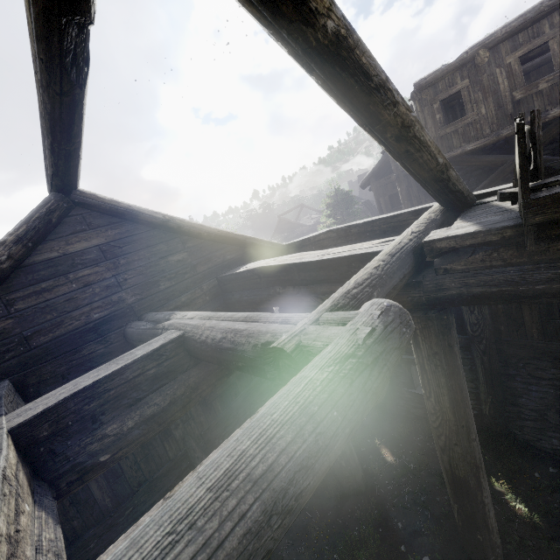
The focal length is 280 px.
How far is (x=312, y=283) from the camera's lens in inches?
174

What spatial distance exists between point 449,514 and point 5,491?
22.9 feet

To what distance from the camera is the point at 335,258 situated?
3.94 metres

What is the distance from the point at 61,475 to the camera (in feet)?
7.59

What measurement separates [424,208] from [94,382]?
5.59 meters

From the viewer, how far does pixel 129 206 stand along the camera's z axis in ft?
17.6

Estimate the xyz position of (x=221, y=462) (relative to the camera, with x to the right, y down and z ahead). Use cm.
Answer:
(-22, 68, 104)

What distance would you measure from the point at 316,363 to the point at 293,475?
0.53 meters

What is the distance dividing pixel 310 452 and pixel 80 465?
239cm

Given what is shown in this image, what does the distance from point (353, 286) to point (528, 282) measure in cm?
163

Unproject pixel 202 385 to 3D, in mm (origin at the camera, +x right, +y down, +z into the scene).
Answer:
(-879, 1197, 3178)

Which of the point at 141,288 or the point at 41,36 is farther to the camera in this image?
the point at 141,288

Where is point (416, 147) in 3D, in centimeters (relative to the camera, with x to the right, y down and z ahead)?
(153, -148, 313)

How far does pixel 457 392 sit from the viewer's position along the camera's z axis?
3639 mm

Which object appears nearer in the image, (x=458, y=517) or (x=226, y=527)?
(x=226, y=527)

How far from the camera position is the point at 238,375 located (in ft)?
22.3

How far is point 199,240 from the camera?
21.0 feet

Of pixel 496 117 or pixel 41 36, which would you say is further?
pixel 496 117

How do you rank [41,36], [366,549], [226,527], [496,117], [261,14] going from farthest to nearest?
[496,117], [366,549], [41,36], [261,14], [226,527]

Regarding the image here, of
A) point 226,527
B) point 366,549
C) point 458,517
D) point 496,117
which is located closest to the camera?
point 226,527

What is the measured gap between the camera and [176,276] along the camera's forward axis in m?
5.88

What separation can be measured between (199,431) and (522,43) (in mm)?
14601

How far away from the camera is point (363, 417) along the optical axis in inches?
58.4
